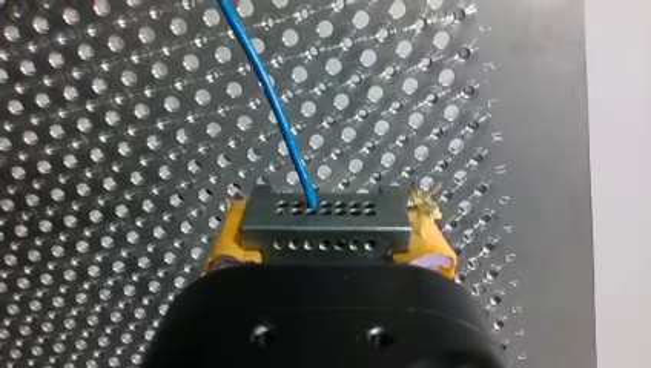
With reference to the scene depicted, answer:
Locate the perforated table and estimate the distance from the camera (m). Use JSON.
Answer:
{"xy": [115, 154], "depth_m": 0.296}

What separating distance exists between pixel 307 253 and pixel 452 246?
8.87 inches

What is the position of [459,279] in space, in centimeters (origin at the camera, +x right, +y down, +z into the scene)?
(9.6, 6.0, 33.6)

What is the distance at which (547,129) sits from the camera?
0.29m

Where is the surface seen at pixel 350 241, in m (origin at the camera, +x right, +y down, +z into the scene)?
(0.006, 0.012, 0.119)

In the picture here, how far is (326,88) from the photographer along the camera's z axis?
273 millimetres

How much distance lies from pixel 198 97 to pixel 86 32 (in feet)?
0.23

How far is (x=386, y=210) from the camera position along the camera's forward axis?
12.4cm

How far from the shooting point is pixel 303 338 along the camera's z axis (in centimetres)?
7.4

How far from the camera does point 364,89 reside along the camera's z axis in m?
0.28

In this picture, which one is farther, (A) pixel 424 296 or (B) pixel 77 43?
(B) pixel 77 43

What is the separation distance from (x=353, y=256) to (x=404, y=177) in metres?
0.19

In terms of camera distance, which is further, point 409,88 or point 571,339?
point 571,339

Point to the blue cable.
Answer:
(277, 115)

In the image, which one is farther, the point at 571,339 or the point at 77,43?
the point at 571,339

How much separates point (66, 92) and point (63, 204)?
7.7 centimetres

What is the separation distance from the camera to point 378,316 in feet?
0.26

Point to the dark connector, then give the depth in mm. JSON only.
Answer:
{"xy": [323, 223], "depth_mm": 119}

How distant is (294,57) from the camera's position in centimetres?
26.6

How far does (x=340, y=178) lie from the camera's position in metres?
0.30
